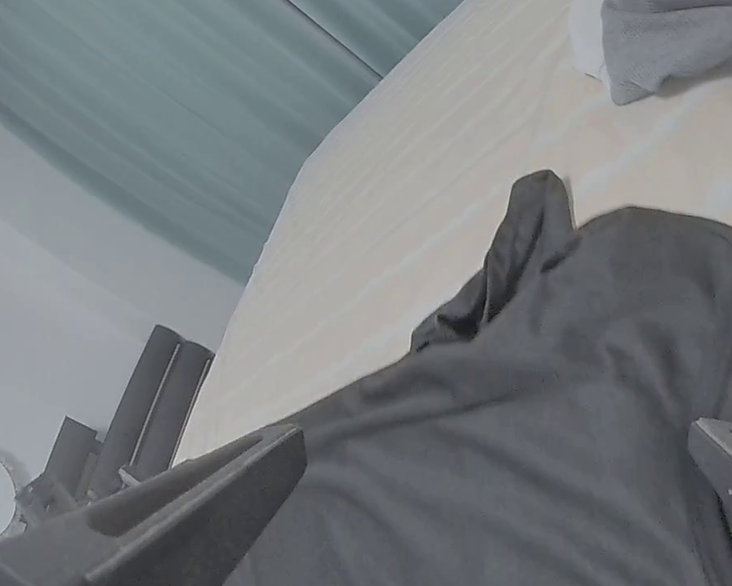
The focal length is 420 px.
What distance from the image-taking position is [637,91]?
0.22 metres

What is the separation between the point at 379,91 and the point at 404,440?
104.0cm

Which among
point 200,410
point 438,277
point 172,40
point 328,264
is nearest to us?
point 438,277

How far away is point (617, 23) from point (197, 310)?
8.763 ft

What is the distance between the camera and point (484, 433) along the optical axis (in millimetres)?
218

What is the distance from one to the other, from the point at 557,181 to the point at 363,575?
0.28 metres

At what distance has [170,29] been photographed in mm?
1502

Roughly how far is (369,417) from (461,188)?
0.22 meters

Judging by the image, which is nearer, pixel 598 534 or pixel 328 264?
pixel 598 534

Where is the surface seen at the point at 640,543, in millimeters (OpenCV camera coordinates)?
(93, 98, 126)

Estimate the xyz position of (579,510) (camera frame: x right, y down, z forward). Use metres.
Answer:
(0.082, 0.094, 0.154)

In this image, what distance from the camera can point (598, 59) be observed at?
0.830 ft

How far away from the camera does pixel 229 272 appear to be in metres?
2.75

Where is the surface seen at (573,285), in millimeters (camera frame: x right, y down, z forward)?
(102, -1, 194)

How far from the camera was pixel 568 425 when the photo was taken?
0.577 ft

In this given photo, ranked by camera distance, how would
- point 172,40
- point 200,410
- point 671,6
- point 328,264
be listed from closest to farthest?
point 671,6 → point 328,264 → point 200,410 → point 172,40

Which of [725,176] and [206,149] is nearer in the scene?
[725,176]

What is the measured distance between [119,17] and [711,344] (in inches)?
84.34

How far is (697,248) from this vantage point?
0.463 ft

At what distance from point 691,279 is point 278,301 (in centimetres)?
68.5

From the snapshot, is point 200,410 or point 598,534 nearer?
point 598,534

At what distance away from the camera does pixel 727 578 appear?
94mm

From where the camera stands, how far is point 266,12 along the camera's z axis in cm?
136.4
